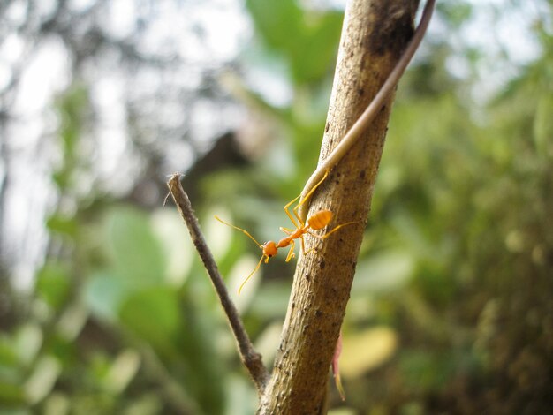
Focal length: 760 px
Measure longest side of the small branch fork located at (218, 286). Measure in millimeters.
Approximately 27 mm.

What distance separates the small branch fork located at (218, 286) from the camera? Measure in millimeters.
Approximately 88 mm.

